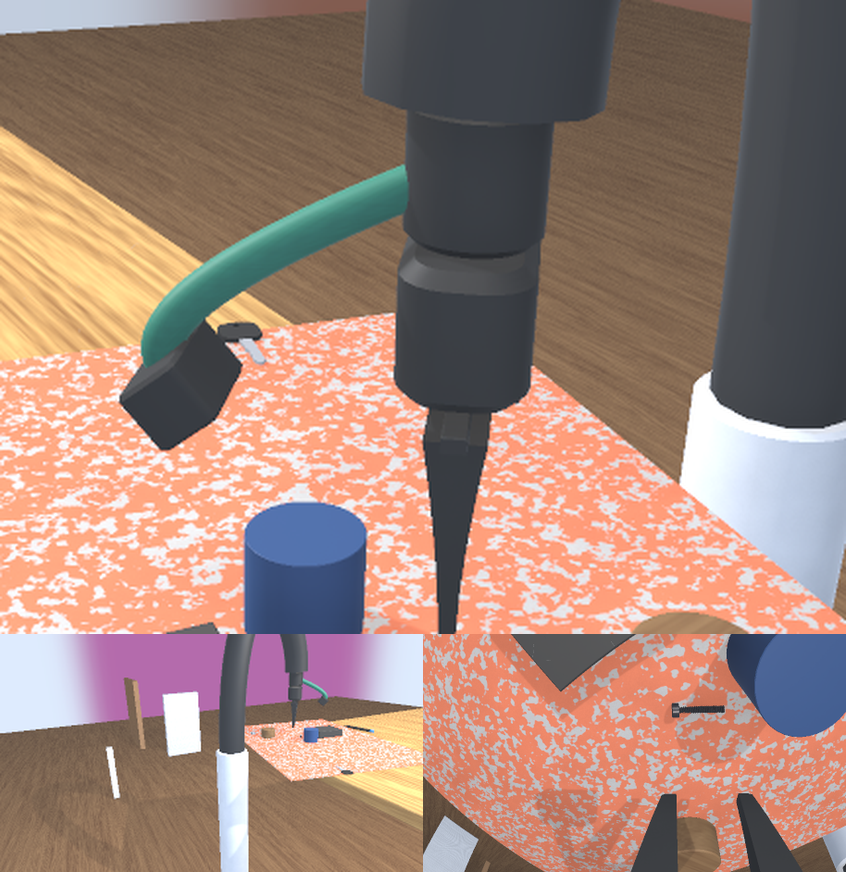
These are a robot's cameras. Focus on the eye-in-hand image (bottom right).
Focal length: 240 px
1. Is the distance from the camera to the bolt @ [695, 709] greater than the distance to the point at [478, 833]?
No
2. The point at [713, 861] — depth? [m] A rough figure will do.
0.16
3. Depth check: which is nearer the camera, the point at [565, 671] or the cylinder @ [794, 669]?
cylinder @ [794, 669]
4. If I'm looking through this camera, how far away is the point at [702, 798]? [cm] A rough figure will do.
16
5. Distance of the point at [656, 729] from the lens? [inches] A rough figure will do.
5
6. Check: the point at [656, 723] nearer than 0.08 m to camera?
No
